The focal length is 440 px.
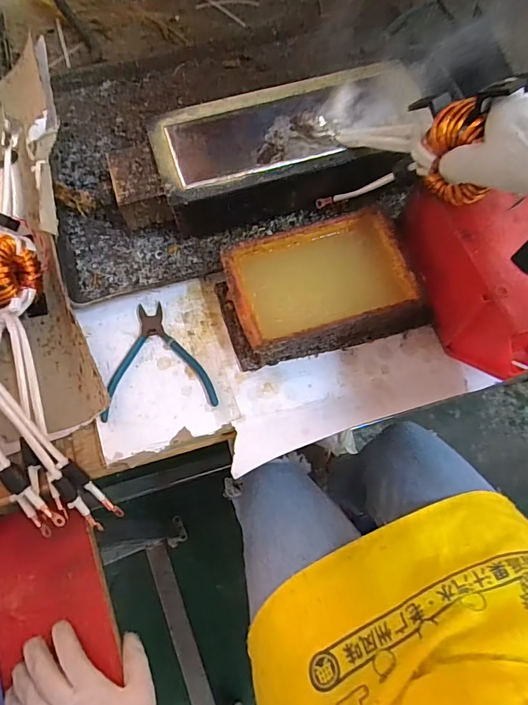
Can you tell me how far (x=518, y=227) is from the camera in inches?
17.79

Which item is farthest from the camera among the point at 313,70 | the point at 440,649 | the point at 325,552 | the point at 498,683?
the point at 313,70

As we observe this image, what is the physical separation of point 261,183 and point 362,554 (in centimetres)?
43.1

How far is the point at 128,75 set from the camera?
688 millimetres

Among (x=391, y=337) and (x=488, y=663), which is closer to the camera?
(x=488, y=663)

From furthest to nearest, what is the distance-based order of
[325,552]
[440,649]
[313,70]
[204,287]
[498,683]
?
[313,70] → [204,287] → [325,552] → [440,649] → [498,683]

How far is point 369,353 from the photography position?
1.710ft

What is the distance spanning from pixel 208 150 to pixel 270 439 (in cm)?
34.7

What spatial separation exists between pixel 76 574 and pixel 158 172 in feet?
1.572

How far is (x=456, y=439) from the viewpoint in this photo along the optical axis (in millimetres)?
1370

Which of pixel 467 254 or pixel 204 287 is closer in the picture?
pixel 467 254

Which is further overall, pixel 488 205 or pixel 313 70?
pixel 313 70

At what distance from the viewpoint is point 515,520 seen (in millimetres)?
506

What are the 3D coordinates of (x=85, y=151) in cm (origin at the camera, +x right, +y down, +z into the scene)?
(-25.6, -28.9, 63.3)

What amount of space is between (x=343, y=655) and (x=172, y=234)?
0.510 metres

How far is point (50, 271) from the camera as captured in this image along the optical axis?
0.548m

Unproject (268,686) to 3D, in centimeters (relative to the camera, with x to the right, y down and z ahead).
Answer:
(0.5, 33.6, 44.4)

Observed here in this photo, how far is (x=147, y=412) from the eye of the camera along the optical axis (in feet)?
1.628

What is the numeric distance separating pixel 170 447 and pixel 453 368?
13.20 inches

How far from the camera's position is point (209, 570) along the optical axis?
1120 mm

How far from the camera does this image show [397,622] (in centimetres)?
44.7

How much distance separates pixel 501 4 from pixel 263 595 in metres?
0.816

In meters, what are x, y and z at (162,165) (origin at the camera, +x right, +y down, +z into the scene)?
(-0.118, -0.219, 0.517)
